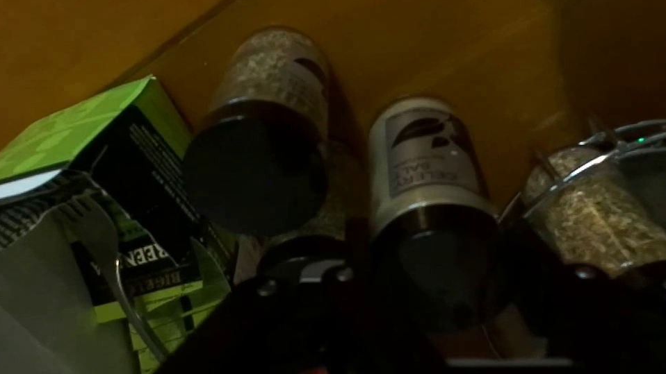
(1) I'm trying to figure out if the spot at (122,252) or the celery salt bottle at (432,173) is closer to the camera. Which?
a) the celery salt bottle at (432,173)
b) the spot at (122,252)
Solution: a)
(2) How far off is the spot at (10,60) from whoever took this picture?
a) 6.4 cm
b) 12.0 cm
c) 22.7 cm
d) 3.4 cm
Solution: c)
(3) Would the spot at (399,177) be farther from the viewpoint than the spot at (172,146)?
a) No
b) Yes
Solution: a)
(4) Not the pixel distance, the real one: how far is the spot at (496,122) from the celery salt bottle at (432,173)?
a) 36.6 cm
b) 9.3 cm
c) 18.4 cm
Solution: b)
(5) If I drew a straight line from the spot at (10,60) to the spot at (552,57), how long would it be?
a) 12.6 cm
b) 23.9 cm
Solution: b)
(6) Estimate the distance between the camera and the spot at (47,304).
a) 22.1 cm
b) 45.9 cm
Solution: a)
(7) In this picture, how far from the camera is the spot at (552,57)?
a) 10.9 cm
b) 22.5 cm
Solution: b)
